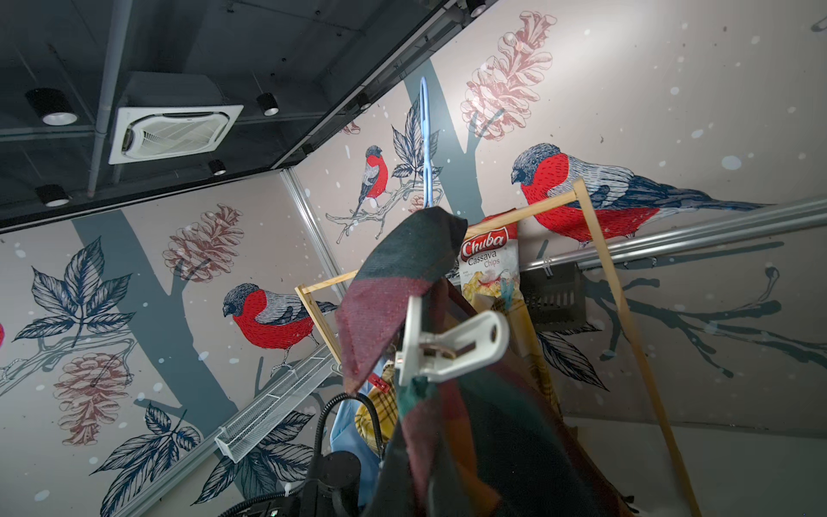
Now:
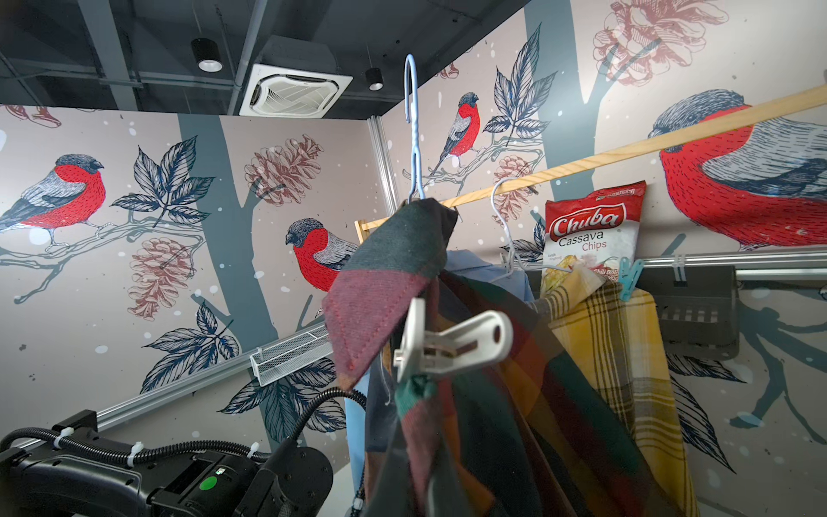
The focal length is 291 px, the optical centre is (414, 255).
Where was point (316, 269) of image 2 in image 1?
[261, 331]
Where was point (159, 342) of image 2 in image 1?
[109, 462]
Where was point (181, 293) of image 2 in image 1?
[122, 403]
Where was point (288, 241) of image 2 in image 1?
[226, 312]
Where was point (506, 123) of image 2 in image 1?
[409, 169]
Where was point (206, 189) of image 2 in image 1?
[124, 289]
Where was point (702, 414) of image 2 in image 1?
[584, 358]
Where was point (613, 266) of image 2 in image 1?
[506, 276]
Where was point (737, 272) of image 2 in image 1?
[578, 264]
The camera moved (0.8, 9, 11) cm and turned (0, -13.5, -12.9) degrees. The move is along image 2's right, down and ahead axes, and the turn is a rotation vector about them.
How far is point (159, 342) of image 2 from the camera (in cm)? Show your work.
Same point in image 1: (109, 462)
Lens distortion: small, but non-square pixels can throw off triangulation
Depth by eye ≈ 63.8 cm
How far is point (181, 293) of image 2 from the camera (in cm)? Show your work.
Same point in image 1: (122, 403)
Lens distortion: small, but non-square pixels can throw off triangulation
Depth by eye ≈ 66.8 cm
